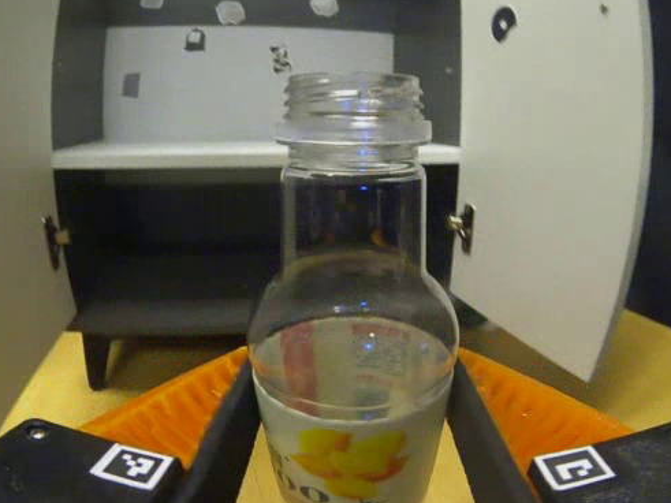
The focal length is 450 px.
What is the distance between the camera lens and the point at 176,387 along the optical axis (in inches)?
4.75

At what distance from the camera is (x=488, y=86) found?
0.40m

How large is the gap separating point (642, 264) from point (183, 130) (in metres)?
1.10

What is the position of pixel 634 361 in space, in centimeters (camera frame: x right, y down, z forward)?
(41.4, 20.4, 50.2)

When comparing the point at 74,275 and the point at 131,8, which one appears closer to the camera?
the point at 74,275

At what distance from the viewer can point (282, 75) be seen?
0.63 m

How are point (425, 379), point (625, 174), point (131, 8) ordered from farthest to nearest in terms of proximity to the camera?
point (131, 8) > point (625, 174) > point (425, 379)

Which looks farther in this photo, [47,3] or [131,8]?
[131,8]

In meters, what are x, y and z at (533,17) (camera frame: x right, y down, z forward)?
(0.181, -0.231, 0.310)

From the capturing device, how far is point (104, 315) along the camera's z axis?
1.433 feet

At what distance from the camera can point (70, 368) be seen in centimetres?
51.5

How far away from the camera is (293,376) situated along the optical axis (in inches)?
4.45

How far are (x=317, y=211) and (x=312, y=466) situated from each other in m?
0.09

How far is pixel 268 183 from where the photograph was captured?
0.67 m

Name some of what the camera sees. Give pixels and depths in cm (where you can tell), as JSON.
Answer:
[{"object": "clear glass bottle", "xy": [354, 321]}, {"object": "cabinet", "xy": [268, 75], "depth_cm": 62.2}]

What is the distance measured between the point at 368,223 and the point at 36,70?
38.2 centimetres

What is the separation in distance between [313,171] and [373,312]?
0.04 metres

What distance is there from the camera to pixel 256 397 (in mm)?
133
